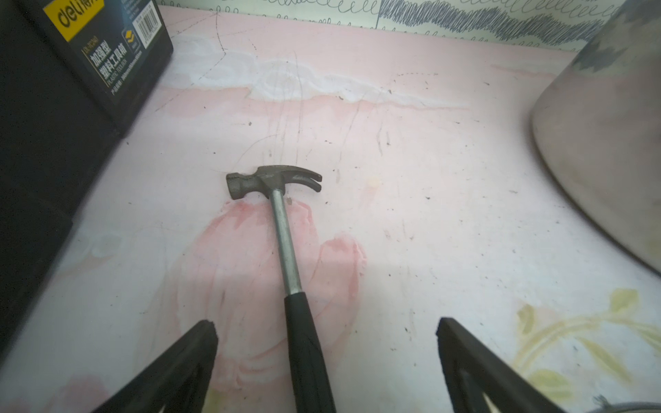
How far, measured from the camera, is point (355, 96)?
242 millimetres

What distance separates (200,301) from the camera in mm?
131

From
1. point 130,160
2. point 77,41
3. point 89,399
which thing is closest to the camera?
point 89,399

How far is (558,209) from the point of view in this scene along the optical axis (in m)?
0.19

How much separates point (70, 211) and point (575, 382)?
0.31m

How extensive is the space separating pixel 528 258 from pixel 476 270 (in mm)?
43

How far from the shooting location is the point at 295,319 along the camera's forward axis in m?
0.12

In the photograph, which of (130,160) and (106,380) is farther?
(130,160)

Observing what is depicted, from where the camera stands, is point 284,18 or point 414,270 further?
point 284,18

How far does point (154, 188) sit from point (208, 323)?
11.9cm

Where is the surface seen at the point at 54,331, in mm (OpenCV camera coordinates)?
(-142, 60, 117)

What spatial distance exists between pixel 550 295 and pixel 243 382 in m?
0.19

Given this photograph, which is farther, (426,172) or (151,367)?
(426,172)

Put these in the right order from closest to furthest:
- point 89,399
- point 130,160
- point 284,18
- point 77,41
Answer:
1. point 89,399
2. point 77,41
3. point 130,160
4. point 284,18

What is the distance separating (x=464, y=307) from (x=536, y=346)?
42mm

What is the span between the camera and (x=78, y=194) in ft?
0.47

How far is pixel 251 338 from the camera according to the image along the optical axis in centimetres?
12.5

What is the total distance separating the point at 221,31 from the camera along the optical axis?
0.921 ft

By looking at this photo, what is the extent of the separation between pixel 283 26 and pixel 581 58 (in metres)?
0.32

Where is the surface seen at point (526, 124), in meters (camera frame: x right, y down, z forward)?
(0.205, -0.080, 0.245)

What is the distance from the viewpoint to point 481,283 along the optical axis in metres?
0.15

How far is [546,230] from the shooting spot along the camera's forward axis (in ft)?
0.59

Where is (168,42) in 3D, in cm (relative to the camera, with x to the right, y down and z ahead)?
(-16.5, -15.6, 22.8)
